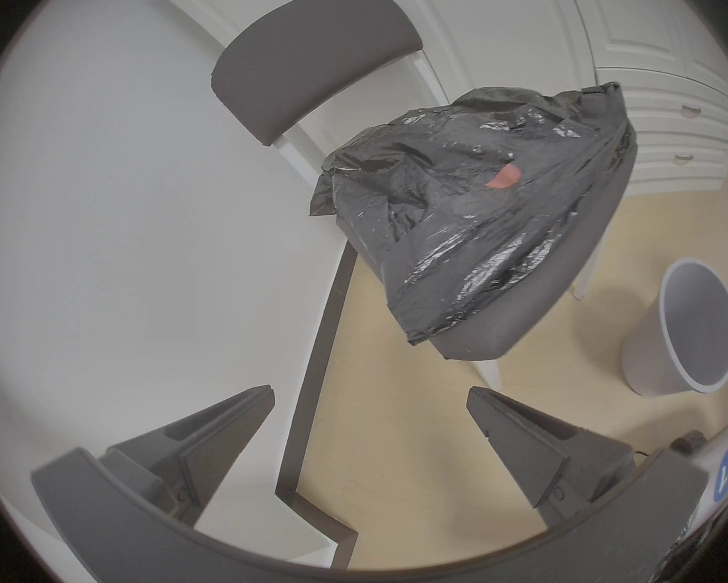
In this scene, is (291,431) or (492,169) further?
(291,431)

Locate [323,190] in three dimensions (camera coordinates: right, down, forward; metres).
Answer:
(-0.072, -0.176, 0.347)

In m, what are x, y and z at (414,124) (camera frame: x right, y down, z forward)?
(0.070, -0.235, 0.244)

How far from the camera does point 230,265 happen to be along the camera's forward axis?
0.531m

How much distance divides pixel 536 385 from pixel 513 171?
495mm

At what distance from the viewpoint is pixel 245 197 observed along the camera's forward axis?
58.1cm

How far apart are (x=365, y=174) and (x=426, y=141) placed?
82 millimetres

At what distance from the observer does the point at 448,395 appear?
505 mm

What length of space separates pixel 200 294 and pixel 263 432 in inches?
17.33

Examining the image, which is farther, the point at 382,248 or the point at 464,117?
the point at 464,117

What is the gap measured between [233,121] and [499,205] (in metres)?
0.855

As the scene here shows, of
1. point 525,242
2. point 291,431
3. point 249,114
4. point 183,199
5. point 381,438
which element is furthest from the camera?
point 291,431

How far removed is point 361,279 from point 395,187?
729 millimetres

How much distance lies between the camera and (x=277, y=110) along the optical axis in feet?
0.859

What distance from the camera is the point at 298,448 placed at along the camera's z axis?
622 millimetres

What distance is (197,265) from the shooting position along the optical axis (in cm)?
45.2

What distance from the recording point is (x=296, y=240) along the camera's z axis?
2.448 ft

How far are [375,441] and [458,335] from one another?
0.572 meters

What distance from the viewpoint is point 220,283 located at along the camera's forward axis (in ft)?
1.645

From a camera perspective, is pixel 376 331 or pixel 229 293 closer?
pixel 229 293

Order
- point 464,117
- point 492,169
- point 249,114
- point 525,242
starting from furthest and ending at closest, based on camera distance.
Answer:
point 249,114, point 464,117, point 492,169, point 525,242

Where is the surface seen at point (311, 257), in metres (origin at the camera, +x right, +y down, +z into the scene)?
(-0.202, -0.131, 0.798)

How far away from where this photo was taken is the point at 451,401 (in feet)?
1.613
